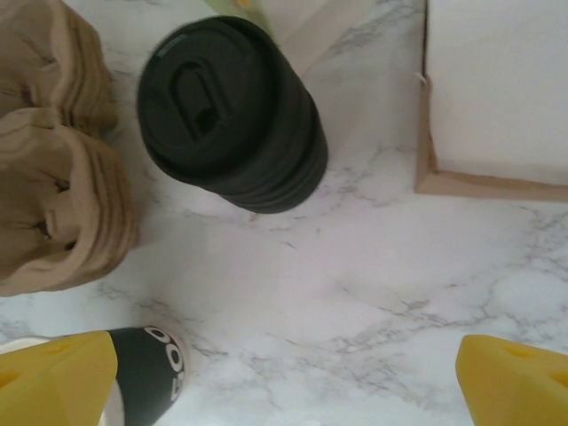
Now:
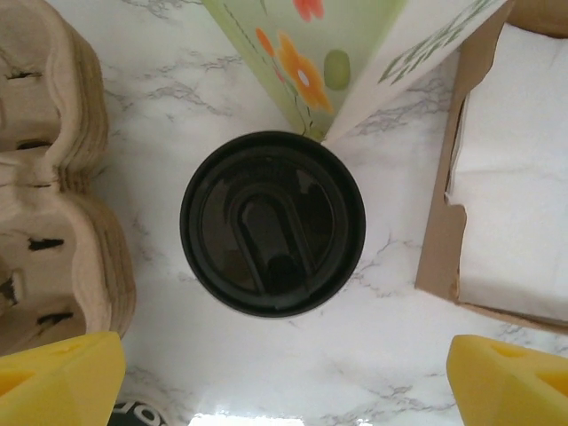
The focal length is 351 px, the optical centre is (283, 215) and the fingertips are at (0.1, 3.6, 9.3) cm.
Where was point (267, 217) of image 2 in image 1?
[193, 84]
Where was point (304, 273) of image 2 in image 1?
[219, 115]
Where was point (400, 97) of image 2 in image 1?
[371, 10]
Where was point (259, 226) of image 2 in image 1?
[187, 92]
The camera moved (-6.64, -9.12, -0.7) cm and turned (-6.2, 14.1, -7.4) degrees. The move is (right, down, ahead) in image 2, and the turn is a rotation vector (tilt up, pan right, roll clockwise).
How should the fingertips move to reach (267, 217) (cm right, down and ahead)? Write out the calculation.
Same point in image 1: (193, 84)
Lens distortion: small
Corrected for the turn = (193, 84) rotated by (6.2, -14.1, 7.4) degrees = (109, 4)
Shift in y = 4 - 217 = -213 px
Pixels from centre = 4 - 215 = -211 px
Depth = (focal length * move down - pixels from centre * move ahead) / shift = (351 * (-9.12) - (-211) * (-0.7)) / (-213) = (-3201.12 - 147.7) / (-213) = -3348.82 / (-213) = 15.7 cm
Right of the camera = (x - centre x) * depth / focal length = (267 - 283) * 15.7 / 351 = -0.7 cm
Down from the camera = (y - centre y) * depth / focal length = (217 - 215) * 15.7 / 351 = 0.1 cm
Offset = (right, down, depth) - fingertips = (-0.7, 0.1, 15.7) - (0.1, 3.6, 9.3) = (-0.8, -3.5, 6.4) cm
Would the fingertips close on that exact spot? no
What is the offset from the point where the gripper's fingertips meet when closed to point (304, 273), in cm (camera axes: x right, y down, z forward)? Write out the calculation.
Same point in image 1: (219, 115)
Lens distortion: small
Corrected for the turn = (219, 115) rotated by (6.2, -14.1, 7.4) degrees = (137, 48)
Shift in y = 48 - 273 = -225 px
Pixels from centre = 48 - 215 = -167 px
Depth = (focal length * move down - pixels from centre * move ahead) / shift = (351 * (-9.12) - (-167) * (-0.7)) / (-225) = (-3201.12 - 116.9) / (-225) = -3318.02 / (-225) = 14.7 cm
Right of the camera = (x - centre x) * depth / focal length = (304 - 283) * 14.7 / 351 = 0.9 cm
Down from the camera = (y - centre y) * depth / focal length = (273 - 215) * 14.7 / 351 = 2.4 cm
Offset = (right, down, depth) - fingertips = (0.9, 2.4, 14.7) - (0.1, 3.6, 9.3) = (0.8, -1.2, 5.4) cm
Would the fingertips close on that exact spot? no
